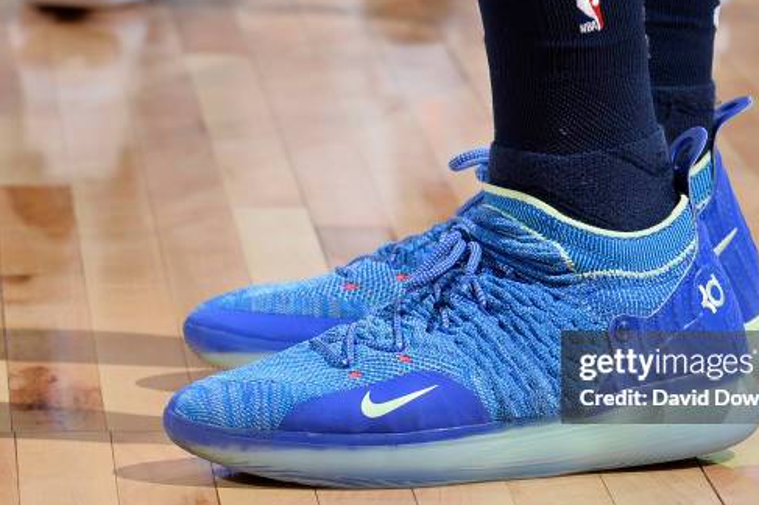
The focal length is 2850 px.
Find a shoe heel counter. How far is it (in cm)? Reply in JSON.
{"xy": [734, 243], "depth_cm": 164.4}
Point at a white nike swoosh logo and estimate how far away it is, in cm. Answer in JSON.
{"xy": [390, 404], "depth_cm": 151.1}
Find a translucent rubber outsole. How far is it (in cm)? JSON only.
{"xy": [474, 448], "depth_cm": 152.0}
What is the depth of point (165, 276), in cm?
183.3
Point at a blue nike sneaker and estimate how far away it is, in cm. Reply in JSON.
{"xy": [477, 359], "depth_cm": 152.4}
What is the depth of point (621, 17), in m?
1.486
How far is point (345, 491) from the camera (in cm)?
152.2
